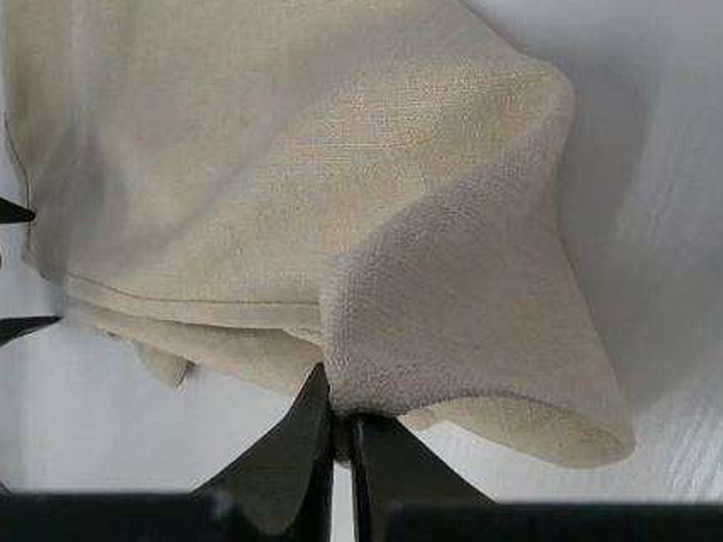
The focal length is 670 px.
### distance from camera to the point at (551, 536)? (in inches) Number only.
1.3

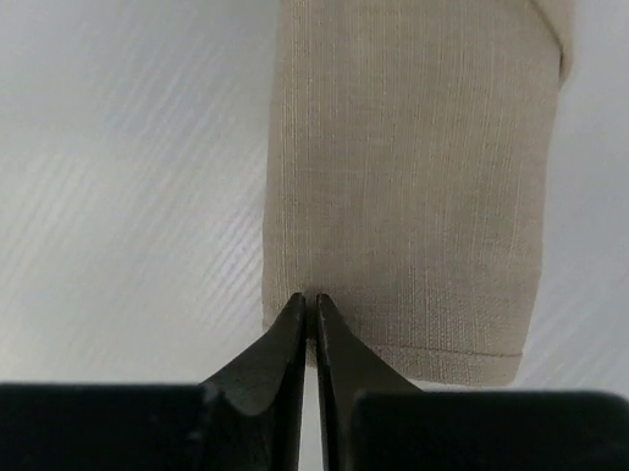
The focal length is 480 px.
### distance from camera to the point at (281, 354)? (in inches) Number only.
3.8

